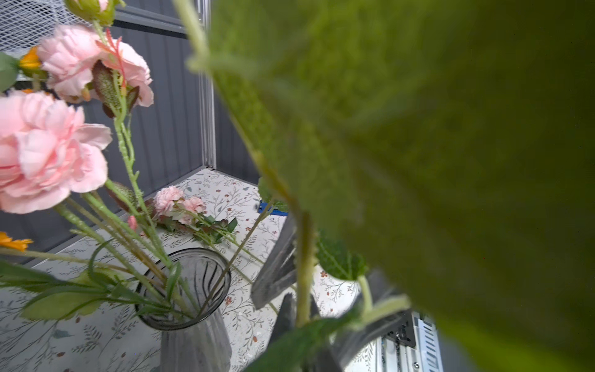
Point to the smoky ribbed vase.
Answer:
[185, 317]

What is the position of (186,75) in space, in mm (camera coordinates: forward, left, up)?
(688, 367, 342)

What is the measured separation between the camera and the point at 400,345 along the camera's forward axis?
429mm

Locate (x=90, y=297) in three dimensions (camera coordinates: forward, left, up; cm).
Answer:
(17.8, 17.8, -8.9)

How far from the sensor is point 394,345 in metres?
0.427

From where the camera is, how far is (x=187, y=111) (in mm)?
736

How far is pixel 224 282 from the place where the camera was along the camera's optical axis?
0.863 feet

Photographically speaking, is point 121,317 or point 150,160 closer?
point 121,317

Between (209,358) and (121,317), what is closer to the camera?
(209,358)

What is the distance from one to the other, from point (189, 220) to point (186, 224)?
0.014 m

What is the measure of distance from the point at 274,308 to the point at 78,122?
0.423 meters

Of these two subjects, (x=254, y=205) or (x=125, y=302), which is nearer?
(x=125, y=302)

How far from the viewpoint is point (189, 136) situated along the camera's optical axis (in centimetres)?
78.4

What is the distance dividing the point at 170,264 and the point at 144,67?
0.197m

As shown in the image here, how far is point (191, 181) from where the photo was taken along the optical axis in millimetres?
770

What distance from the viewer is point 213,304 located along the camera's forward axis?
0.773 feet

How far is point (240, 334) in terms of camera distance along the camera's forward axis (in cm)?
39.7

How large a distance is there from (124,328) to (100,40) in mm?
431
